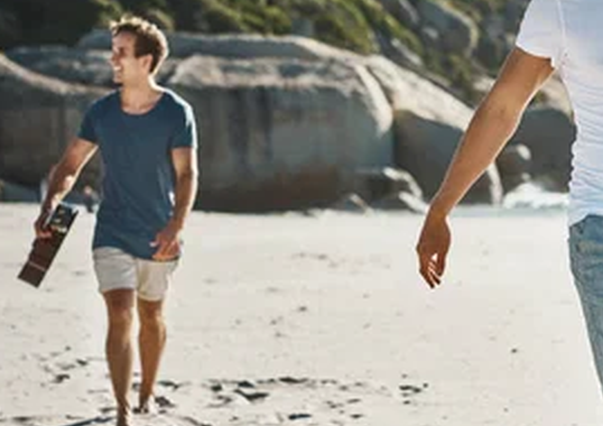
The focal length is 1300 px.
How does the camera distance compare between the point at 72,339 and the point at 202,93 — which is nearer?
the point at 72,339

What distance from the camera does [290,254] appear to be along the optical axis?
526 inches

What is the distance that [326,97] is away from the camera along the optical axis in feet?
72.6

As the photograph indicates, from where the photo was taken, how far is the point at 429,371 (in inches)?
273

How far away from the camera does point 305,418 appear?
5880mm

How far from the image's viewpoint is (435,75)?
4757 centimetres

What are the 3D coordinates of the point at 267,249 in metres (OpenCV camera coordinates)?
(-0.35, 0.39, 13.77)

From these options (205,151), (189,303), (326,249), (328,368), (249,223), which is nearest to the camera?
(328,368)

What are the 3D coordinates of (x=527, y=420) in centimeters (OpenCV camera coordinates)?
(100, 92, 570)

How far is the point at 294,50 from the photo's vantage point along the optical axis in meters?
24.3

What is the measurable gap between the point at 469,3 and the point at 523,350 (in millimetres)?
56623

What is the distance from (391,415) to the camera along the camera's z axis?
587 centimetres

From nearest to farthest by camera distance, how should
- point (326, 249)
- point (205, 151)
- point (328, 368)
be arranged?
1. point (328, 368)
2. point (326, 249)
3. point (205, 151)

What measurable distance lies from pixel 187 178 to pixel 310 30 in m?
36.5

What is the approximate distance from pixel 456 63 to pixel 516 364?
4347 centimetres

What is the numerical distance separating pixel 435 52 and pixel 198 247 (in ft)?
125

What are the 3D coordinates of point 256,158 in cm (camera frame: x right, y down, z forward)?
(-73, -90, 2168)

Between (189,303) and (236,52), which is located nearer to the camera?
(189,303)

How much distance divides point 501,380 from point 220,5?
32.0 metres

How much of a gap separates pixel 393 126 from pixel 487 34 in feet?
122

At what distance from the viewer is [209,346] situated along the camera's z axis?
8012 millimetres

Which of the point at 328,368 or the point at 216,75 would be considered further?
the point at 216,75

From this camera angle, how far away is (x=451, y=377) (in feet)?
22.1
